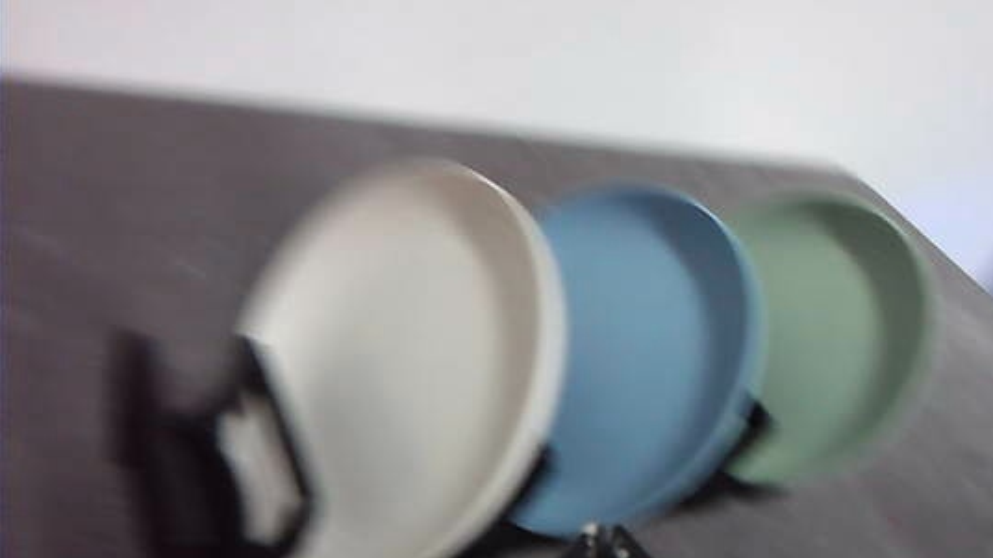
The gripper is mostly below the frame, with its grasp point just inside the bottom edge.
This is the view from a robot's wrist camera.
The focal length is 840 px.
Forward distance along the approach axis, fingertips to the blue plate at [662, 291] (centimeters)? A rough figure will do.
33 cm
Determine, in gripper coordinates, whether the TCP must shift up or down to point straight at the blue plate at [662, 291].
down
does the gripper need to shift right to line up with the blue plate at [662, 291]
yes
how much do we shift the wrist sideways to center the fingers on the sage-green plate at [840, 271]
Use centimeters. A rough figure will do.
right: 15 cm
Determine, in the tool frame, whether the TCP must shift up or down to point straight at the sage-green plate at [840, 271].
down
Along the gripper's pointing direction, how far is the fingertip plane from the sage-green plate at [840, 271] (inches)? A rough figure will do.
16 in
